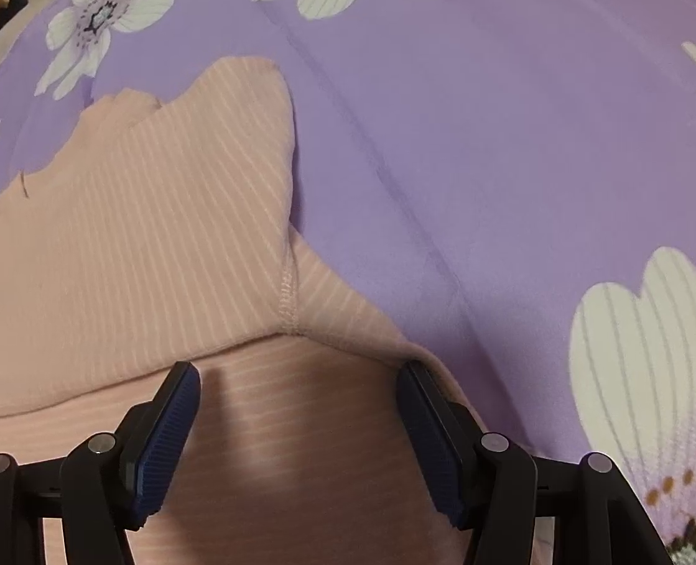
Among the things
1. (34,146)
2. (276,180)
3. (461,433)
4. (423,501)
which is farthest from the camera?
(34,146)

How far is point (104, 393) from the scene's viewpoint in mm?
130

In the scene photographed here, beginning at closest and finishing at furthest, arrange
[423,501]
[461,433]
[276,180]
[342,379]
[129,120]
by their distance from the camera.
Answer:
[461,433], [423,501], [342,379], [276,180], [129,120]

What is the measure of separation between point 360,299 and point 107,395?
10.9cm

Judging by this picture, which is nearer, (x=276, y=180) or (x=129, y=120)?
(x=276, y=180)

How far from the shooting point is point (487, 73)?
179mm

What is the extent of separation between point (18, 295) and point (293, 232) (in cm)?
16.7

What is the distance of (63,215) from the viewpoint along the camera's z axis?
17.5cm

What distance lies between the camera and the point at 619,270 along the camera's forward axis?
0.127 metres

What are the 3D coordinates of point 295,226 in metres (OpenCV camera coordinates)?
(-0.021, -0.023, 0.157)

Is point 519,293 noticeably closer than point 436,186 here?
Yes

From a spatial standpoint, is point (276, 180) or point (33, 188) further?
point (33, 188)

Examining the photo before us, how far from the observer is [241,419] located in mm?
121

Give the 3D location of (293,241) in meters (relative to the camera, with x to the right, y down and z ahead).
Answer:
(-0.021, -0.016, 0.148)

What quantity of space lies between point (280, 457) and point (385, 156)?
13.0cm

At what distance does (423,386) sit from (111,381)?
120 millimetres

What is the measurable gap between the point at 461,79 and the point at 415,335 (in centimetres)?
14.1

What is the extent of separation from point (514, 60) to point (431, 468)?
21.2 centimetres

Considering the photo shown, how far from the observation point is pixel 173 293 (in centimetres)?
13.9

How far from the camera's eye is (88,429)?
4.89 inches

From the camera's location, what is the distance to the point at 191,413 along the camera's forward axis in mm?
100

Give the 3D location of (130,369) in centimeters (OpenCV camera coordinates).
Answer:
(-8.4, 3.5, 13.1)

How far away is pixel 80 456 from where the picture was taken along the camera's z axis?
2.41 inches
